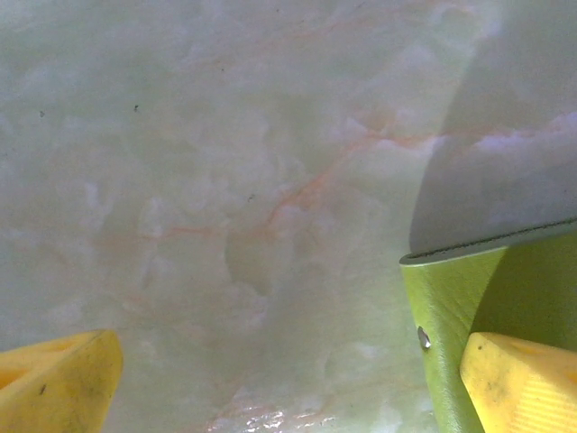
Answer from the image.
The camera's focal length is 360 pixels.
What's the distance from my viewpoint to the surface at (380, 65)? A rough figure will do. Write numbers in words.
Eleven centimetres

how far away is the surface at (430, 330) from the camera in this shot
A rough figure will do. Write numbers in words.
Nine centimetres

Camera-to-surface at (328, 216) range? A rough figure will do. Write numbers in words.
Eleven centimetres

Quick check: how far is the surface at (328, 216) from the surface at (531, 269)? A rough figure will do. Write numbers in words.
Five centimetres

